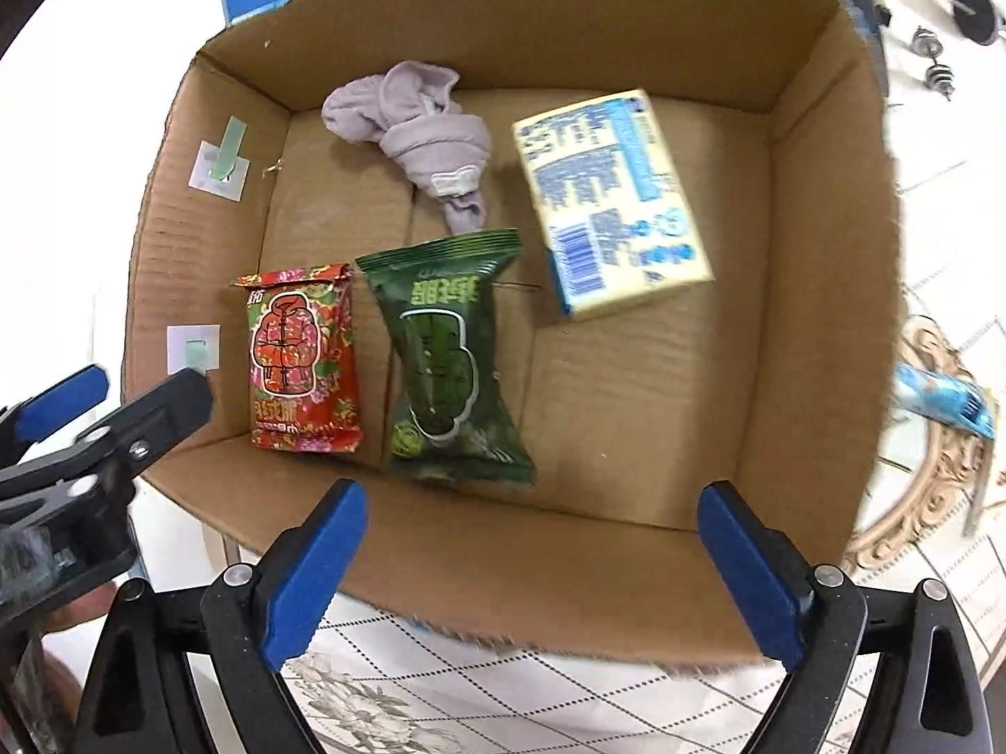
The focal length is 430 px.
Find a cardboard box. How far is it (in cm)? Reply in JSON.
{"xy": [622, 238], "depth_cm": 16.1}
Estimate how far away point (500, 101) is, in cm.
21.1
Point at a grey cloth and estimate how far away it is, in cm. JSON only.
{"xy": [404, 109], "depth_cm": 18.2}
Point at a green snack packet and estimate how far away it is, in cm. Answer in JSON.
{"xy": [451, 424], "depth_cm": 18.7}
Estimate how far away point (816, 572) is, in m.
0.067
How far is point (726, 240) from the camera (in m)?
0.196
